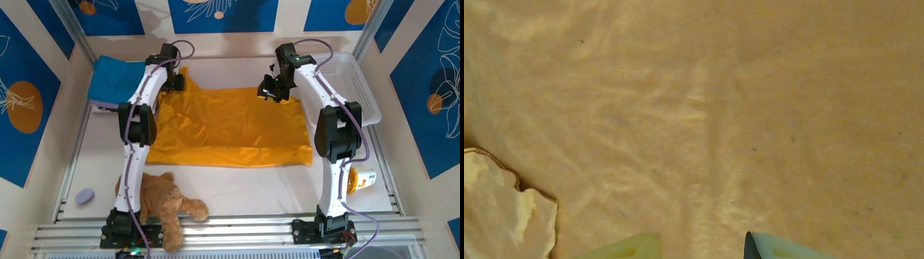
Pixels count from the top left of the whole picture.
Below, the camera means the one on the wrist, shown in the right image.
Is the short sleeve at (480,214) sitting left or right of the fingertips?
Answer:
Left.
Moving forward 20 in along where it's aimed, does the hand stay short of the short sleeve at (480,214)? Return a boolean.
Answer:
False
